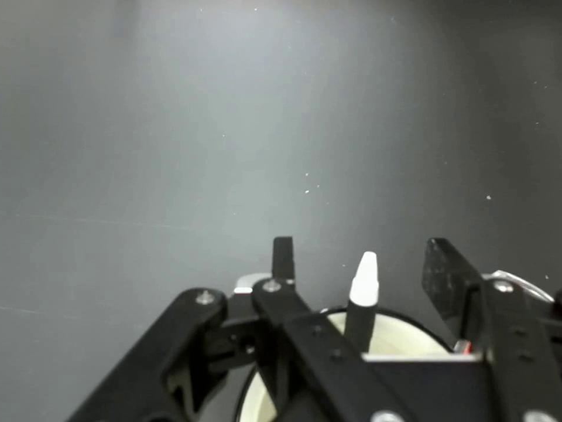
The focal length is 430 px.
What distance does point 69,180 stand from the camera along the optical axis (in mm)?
289

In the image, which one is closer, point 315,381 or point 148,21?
point 315,381

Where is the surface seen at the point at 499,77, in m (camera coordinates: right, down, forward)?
(0.164, -0.100, 0.321)

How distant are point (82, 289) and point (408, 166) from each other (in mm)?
224

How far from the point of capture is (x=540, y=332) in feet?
0.31

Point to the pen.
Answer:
(361,317)

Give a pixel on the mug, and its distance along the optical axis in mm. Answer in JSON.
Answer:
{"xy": [403, 336], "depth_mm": 167}

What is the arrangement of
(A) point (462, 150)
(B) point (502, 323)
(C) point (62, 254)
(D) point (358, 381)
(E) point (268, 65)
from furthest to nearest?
(E) point (268, 65)
(A) point (462, 150)
(C) point (62, 254)
(B) point (502, 323)
(D) point (358, 381)

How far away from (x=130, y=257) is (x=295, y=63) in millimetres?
185

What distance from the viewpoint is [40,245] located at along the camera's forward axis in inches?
10.71

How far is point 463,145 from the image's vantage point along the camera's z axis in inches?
11.78

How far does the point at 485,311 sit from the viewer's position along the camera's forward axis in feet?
0.35

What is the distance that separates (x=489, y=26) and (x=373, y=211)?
0.19 metres

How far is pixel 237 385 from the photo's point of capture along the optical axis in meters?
0.24

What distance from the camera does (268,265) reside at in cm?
26.7

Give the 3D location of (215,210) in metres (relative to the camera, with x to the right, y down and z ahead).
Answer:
(-0.043, 0.000, 0.281)

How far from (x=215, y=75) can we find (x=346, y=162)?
0.12 m

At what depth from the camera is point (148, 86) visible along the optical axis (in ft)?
1.05
